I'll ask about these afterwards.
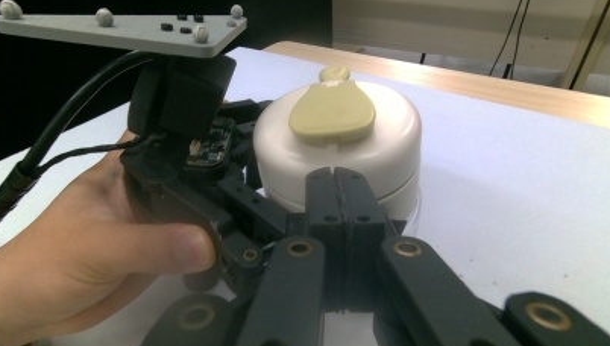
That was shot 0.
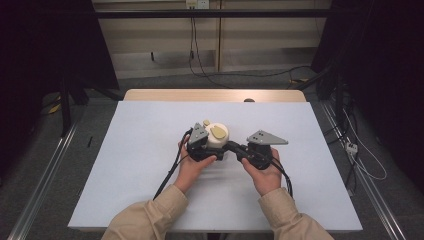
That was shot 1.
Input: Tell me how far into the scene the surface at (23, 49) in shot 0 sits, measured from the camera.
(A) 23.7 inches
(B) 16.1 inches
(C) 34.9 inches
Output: (A)
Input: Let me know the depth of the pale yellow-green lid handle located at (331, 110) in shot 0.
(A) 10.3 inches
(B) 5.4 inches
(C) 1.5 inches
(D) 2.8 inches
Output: (B)
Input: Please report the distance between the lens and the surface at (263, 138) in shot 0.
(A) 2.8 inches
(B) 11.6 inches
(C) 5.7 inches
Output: (C)
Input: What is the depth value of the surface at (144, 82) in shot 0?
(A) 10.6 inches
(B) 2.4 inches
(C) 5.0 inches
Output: (C)
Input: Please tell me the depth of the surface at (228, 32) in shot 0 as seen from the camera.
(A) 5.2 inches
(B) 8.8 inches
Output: (A)
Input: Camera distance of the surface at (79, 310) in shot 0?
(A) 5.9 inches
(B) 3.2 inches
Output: (A)
